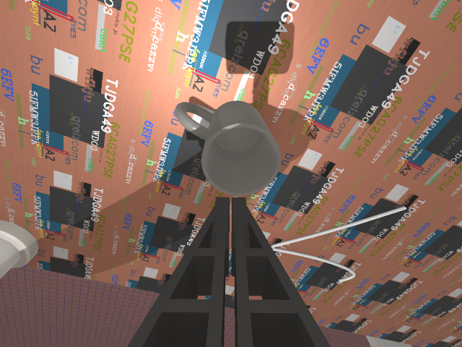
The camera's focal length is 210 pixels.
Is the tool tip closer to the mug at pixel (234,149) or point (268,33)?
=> The mug at pixel (234,149), it's closer.
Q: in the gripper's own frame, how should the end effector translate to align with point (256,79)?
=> I'd say 2.9 centimetres to the right and 4.5 centimetres up.
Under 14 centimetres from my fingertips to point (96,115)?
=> no
